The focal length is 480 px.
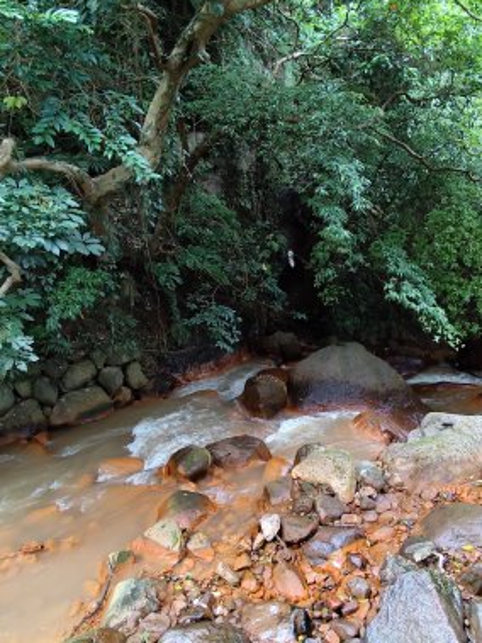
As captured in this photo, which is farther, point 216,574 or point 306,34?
point 306,34

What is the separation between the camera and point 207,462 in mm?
4372

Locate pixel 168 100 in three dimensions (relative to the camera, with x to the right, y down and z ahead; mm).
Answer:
(-653, -2038, 4617)

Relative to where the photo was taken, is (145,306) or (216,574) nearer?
(216,574)

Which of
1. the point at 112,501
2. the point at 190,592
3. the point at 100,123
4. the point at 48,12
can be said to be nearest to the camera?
the point at 190,592

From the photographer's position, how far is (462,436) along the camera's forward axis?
4.09m

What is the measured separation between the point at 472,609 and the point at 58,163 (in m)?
4.23

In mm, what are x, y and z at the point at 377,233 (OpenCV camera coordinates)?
(1851, -1181, 6433)

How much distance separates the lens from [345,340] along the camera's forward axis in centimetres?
801

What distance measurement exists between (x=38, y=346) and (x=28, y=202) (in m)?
2.39

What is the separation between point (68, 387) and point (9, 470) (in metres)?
1.20

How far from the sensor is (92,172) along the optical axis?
532 centimetres

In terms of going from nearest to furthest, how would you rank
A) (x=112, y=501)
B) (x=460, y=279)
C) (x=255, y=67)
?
(x=112, y=501)
(x=460, y=279)
(x=255, y=67)

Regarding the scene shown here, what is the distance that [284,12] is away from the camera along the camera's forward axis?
24.8 feet

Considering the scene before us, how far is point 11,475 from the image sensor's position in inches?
187

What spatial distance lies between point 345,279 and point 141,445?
13.2 feet

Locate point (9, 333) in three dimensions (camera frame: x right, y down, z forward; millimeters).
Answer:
(-1403, 78, 3053)

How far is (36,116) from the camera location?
14.5 ft

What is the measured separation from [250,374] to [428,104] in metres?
4.47

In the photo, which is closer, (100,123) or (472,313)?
(100,123)

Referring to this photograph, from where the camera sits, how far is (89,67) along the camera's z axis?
478 cm

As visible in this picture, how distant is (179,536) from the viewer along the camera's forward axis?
11.2 ft

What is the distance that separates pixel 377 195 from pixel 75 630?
5.84 m
